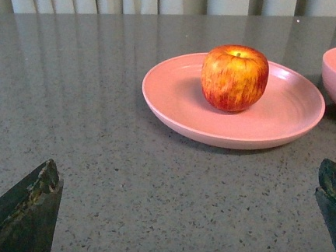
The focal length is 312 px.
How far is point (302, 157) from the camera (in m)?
0.281
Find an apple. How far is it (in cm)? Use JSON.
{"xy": [233, 78], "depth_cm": 30.1}
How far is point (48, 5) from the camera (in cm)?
70.8
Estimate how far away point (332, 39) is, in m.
0.582
